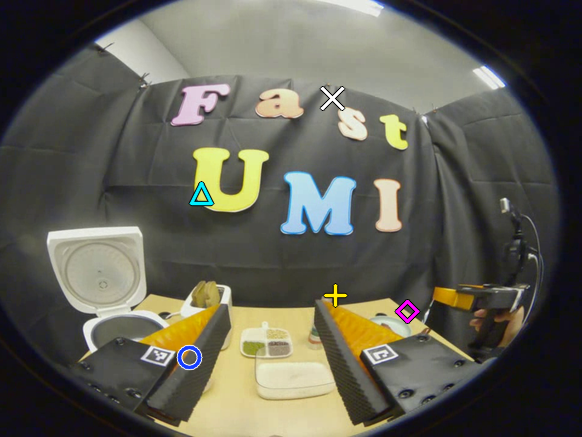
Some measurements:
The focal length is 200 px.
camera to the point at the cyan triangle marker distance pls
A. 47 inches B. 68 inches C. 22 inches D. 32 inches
D
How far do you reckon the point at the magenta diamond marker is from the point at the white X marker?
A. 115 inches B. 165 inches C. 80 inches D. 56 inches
D
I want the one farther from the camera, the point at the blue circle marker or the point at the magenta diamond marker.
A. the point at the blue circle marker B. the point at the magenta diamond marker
B
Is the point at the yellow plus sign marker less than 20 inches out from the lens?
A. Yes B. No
B
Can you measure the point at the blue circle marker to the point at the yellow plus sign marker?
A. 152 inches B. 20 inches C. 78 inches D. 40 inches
D
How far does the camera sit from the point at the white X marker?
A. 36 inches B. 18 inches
A
